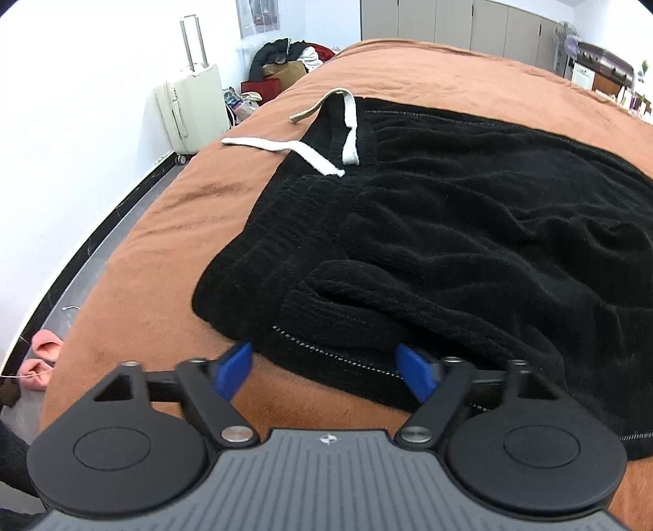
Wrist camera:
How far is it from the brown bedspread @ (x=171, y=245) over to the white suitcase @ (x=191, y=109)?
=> Somewhere around 1.408 m.
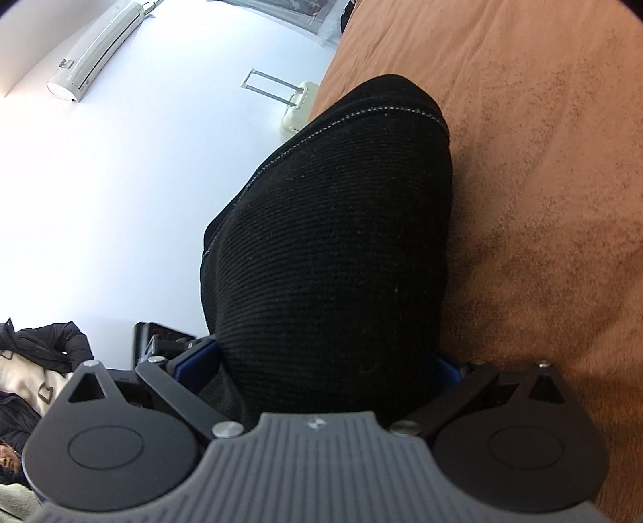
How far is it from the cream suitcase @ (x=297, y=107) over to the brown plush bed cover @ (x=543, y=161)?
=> Somewhere around 1.618 m.
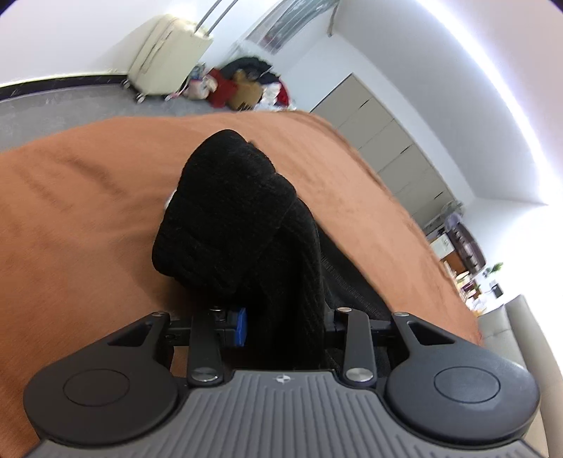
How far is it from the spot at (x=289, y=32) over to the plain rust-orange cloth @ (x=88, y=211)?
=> Somewhere around 2.835 m.
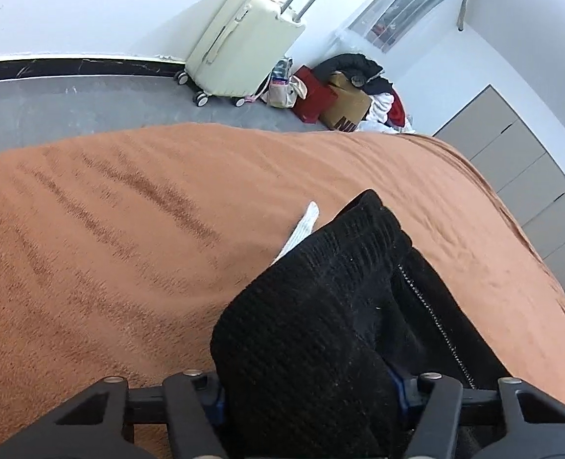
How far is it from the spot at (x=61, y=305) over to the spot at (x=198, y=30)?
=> Somewhere around 1.536 m.
